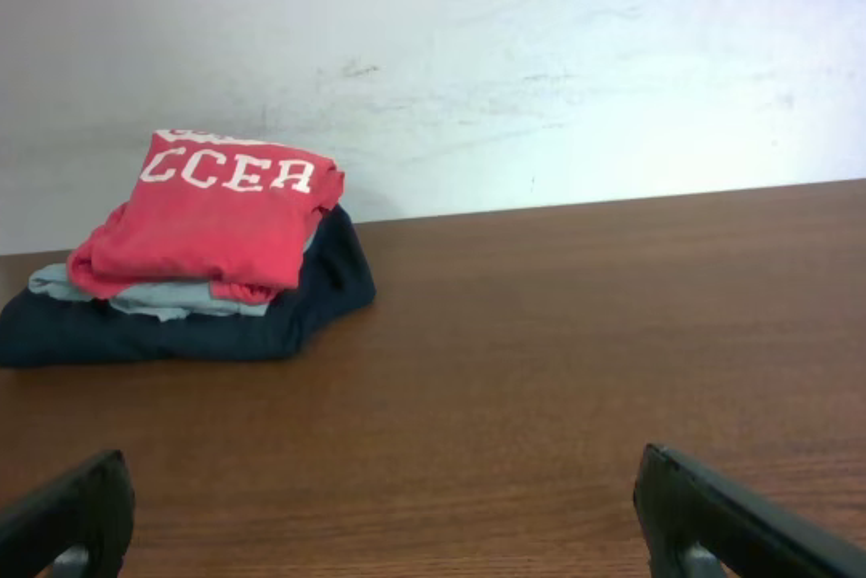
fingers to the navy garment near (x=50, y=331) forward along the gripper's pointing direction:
0.282 m
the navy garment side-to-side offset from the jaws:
left by 0.268 m
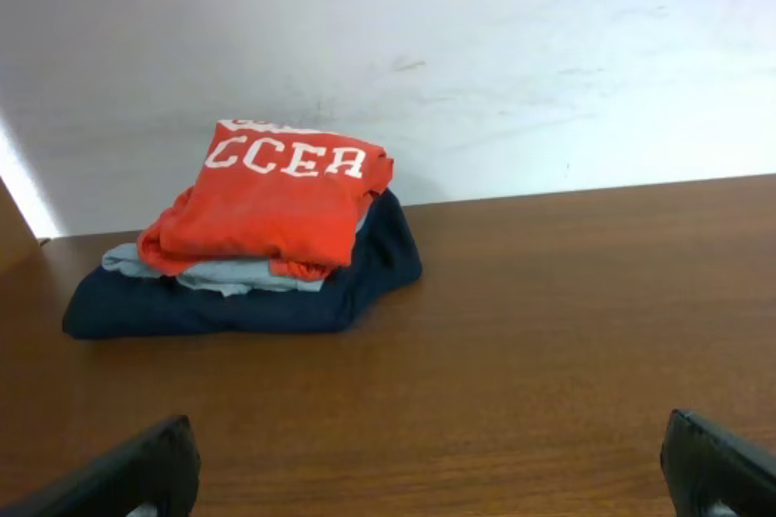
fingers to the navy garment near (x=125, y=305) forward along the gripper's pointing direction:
0.282 m
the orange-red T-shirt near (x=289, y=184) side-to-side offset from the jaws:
left by 0.127 m
